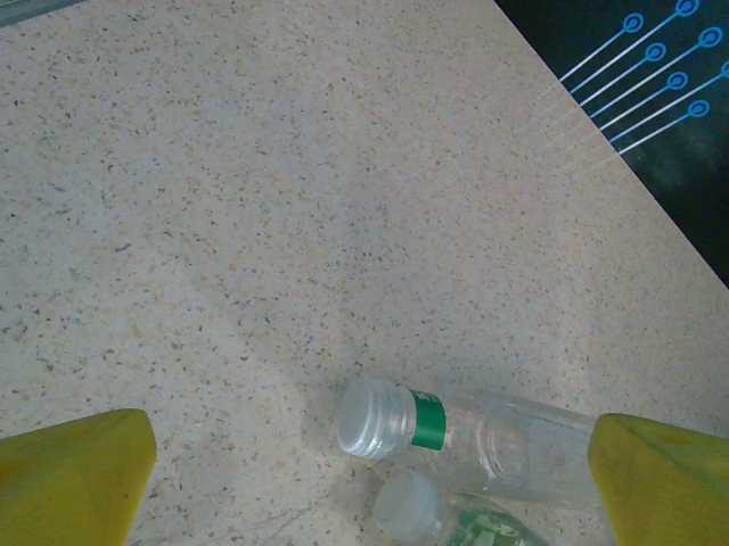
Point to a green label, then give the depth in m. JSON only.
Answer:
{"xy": [485, 530], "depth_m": 0.231}

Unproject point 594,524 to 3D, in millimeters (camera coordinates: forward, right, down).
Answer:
(327, 171, 188)

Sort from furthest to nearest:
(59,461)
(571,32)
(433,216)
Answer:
(571,32) → (433,216) → (59,461)

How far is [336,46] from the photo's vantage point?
1.147 feet

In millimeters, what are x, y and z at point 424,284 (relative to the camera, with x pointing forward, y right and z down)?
(319, 43, 9)

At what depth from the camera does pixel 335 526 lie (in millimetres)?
239

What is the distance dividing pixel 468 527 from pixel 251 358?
0.150 metres

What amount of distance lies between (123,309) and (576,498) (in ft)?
0.893

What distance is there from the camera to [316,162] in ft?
1.006

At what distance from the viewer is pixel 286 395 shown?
0.249m

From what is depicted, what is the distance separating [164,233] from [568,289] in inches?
13.08

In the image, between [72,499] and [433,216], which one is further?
[433,216]

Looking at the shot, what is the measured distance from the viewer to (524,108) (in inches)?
17.68

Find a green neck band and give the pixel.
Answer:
(428, 421)

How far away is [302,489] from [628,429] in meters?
0.197

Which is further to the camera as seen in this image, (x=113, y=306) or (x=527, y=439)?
(x=527, y=439)

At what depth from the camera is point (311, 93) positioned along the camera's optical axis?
1.059ft

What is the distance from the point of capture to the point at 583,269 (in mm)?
415

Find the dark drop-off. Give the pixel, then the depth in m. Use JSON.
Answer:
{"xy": [672, 137], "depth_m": 0.475}

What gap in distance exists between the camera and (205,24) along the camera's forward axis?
0.976 ft
